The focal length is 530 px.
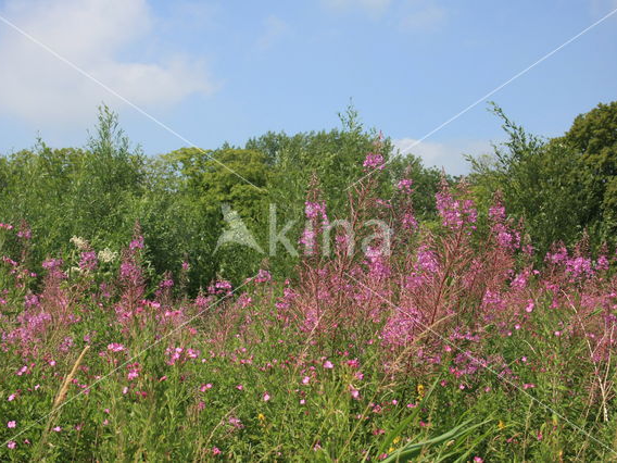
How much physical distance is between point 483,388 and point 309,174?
26.1 feet

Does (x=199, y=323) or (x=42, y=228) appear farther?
(x=42, y=228)

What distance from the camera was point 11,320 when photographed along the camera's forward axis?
15.9ft

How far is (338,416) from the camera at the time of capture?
8.60 ft

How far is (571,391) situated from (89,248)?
7165 millimetres

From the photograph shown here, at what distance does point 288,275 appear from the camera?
34.1ft

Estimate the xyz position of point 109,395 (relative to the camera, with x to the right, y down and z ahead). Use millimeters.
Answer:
(-1199, 984, 3201)

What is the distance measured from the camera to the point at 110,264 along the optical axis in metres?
10.1

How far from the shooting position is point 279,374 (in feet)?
12.5

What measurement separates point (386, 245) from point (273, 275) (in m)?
6.13

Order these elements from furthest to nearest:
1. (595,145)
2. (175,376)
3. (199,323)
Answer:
(595,145), (199,323), (175,376)

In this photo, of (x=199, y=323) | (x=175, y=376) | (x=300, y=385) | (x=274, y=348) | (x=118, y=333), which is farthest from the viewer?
(x=199, y=323)

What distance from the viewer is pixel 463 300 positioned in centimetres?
428

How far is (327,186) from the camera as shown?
11.6 meters

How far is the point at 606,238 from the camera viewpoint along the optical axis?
43.0 feet

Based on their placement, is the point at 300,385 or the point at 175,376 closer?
the point at 175,376

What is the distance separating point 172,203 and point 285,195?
12.8ft

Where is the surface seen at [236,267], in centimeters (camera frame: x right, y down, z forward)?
(-178, 90, 1311)

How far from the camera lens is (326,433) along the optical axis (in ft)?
9.26

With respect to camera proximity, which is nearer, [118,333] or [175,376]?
[175,376]

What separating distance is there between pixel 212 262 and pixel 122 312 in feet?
30.0

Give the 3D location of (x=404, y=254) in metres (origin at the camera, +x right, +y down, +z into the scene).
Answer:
(1.03, 0.25, 5.73)

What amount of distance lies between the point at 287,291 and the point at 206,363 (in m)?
1.22
